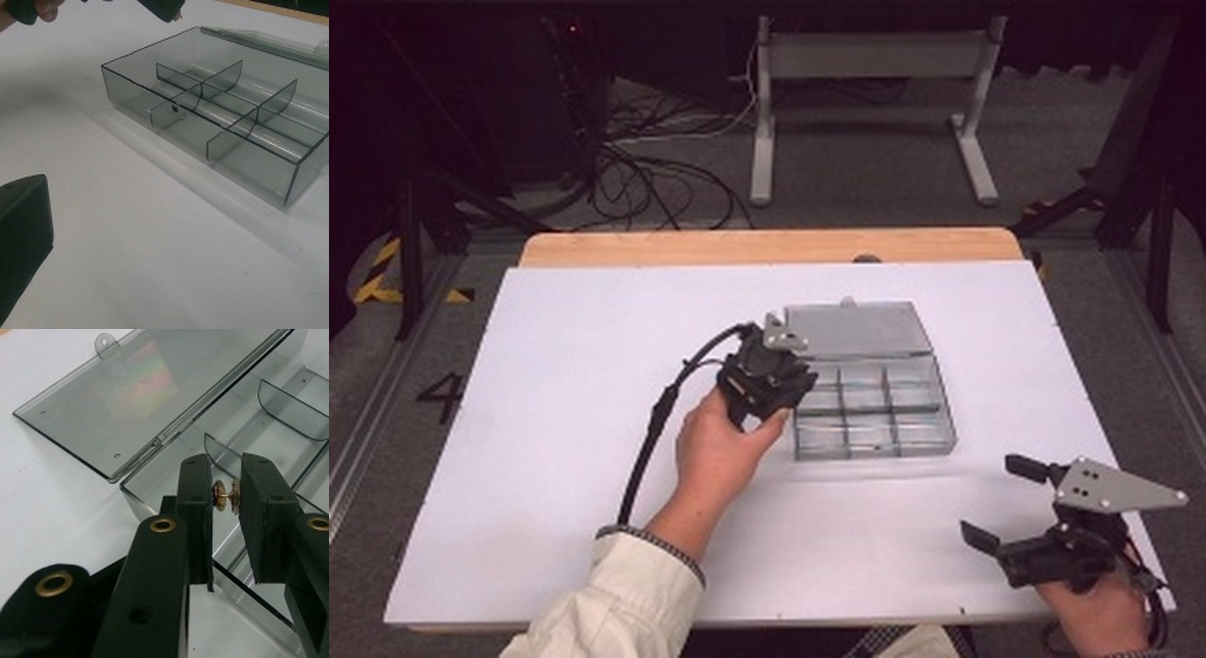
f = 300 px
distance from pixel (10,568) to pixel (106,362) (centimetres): 17.0
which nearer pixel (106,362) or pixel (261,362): pixel (261,362)
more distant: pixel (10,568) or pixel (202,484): pixel (10,568)
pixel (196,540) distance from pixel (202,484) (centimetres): 1.8
